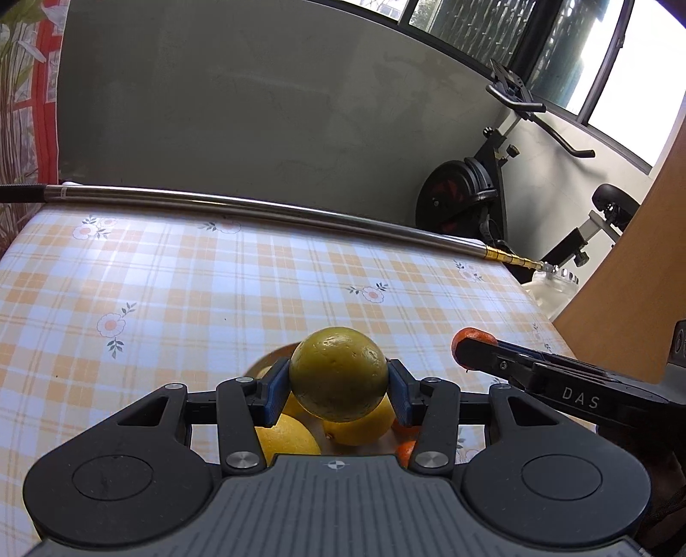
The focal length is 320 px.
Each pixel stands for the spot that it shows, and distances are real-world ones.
Point (167, 145) is how far from point (332, 366)? Round it. Use a full sentence.
Answer: The distance separating point (332, 366) and point (167, 145) is roughly 58 in.
Who's closer to the camera, point (174, 123) or point (332, 366)? Use a full sentence.
Answer: Of point (174, 123) and point (332, 366), the lower depth value goes to point (332, 366).
How far is point (458, 193) to point (588, 205)? Round it. Use a full sentence.
Answer: The distance of point (458, 193) from point (588, 205) is about 23 in.
Find the depth of point (118, 325). Round it. Use a full sentence.
Answer: Point (118, 325) has a depth from the camera of 10 in.
Estimate the camera's range to point (167, 145). Round it. Use a full sentence.
Answer: From the viewpoint of this photo, point (167, 145) is 47 in away.
Taking depth into account, what's the distance between point (217, 165) and point (174, 123)? Round it. Use a full sentence.
Answer: The distance of point (217, 165) from point (174, 123) is about 12 in.
